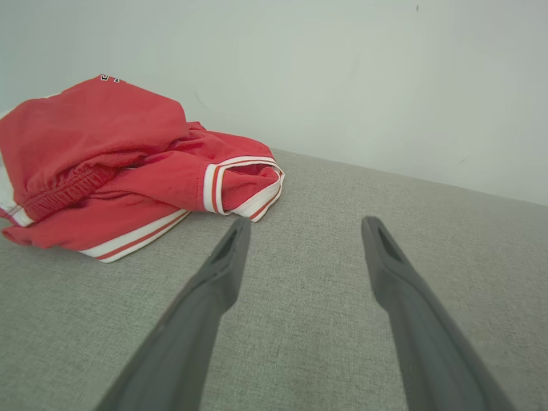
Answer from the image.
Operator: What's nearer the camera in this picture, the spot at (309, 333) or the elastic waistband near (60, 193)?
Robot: The spot at (309, 333) is in front.
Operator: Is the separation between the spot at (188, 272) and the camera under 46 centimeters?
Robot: yes
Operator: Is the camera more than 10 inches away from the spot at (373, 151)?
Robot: yes
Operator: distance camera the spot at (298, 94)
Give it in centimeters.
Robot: Approximately 57.7 centimeters.
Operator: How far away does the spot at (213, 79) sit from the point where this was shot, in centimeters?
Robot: It's 60.7 centimeters away.
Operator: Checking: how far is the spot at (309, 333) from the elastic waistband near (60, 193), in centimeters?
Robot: Straight line: 21.3 centimeters.
